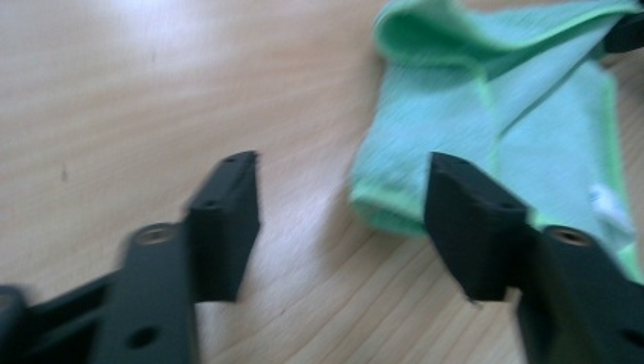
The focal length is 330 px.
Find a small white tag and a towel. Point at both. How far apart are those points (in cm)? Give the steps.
Small white tag: pixel (606, 205), depth ≈ 16.0 cm
Towel: pixel (497, 90), depth ≈ 19.2 cm
Offset in the image plane ≈ 7.5 cm
Depth offset = 19.2 − 16.0 = 3.2 cm
Distance = √(offset in the image plane² + depth offset²) = √(7.5² + 3.2²) = 8.2 cm
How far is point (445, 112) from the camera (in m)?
0.17
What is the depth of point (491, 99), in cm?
18.6
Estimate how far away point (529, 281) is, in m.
0.07
